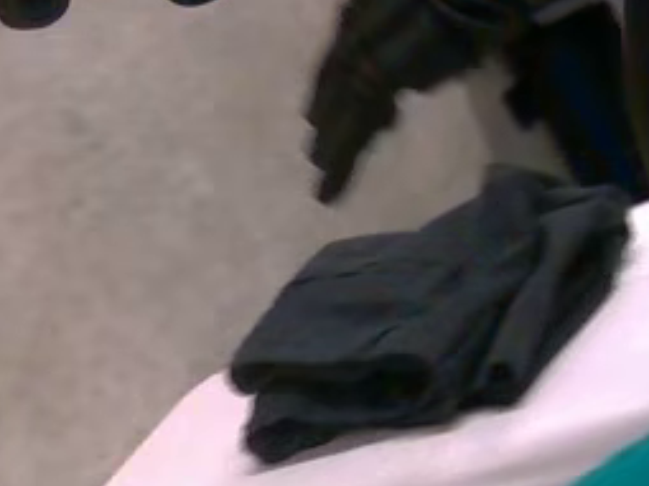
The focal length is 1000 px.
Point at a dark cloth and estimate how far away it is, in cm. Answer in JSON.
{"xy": [436, 321], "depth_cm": 56.1}
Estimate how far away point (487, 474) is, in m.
0.501
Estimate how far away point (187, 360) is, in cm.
100.0
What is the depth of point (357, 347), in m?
0.584
